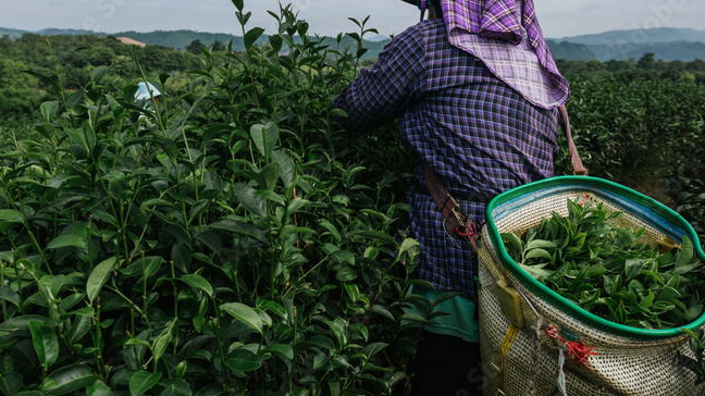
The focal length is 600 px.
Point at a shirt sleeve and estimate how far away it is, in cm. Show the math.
Pixel: (384, 84)
Edges: (348, 128), (421, 37)
Size in the image = √((421 - 348)² + (128 - 37)²) = 117 px
True size ≈ 23.5 cm
Depth = focal length · true size / size in the image = 600 · 23.5 / 117 = 120.5 cm
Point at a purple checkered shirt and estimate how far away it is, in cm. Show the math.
Pixel: (452, 138)
Edges: (415, 25), (473, 299)
Size in the image = √((473 - 415)² + (299 - 25)²) = 280 px
True size ≈ 56.8 cm
Depth = focal length · true size / size in the image = 600 · 56.8 / 280 = 121.7 cm
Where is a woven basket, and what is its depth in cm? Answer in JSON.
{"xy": [596, 359], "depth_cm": 78.0}
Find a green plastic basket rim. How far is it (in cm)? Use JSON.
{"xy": [626, 203], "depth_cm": 104.8}
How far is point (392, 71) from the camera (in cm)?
120.0
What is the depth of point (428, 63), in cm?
121.6
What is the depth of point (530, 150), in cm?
127.3
